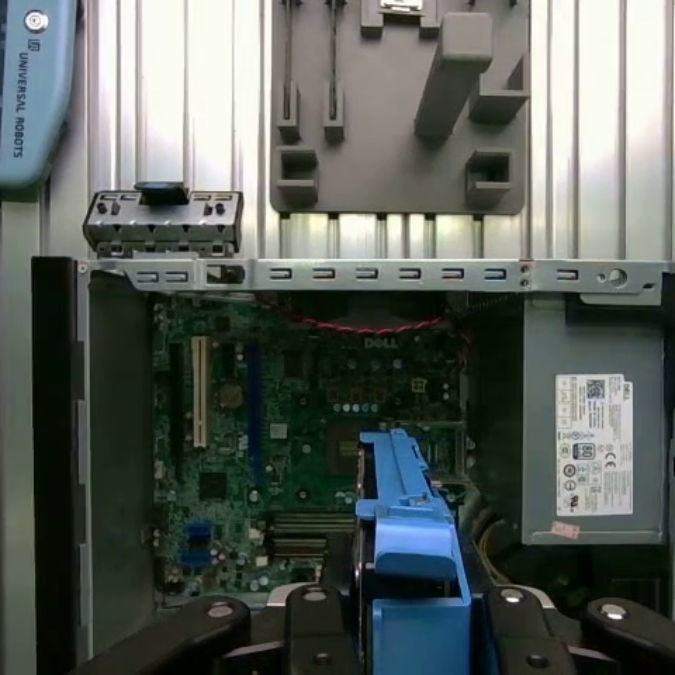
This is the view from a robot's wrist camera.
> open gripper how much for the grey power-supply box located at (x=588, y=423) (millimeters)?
77 mm
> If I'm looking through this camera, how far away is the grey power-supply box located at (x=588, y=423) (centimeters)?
30 cm
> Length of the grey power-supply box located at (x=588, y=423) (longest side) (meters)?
0.12 m
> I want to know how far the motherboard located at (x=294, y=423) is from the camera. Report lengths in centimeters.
44 cm
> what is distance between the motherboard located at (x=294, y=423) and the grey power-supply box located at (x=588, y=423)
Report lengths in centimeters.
23 cm
